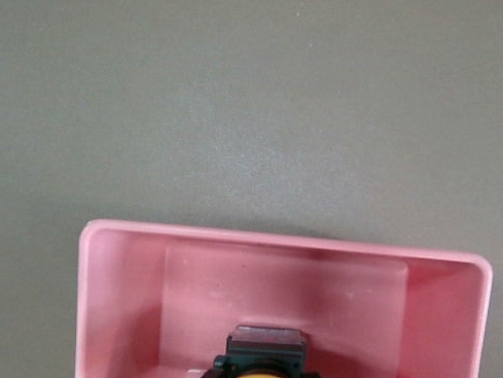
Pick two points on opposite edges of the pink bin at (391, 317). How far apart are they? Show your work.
Actual span ≈ 14.6 cm
Opposite edges: (78, 324), (482, 339)
Span in the image = √((482 − 78)² + (339 − 324)²) = 404 px
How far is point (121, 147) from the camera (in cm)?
20.5
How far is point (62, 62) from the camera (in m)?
0.20
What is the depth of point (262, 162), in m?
0.21
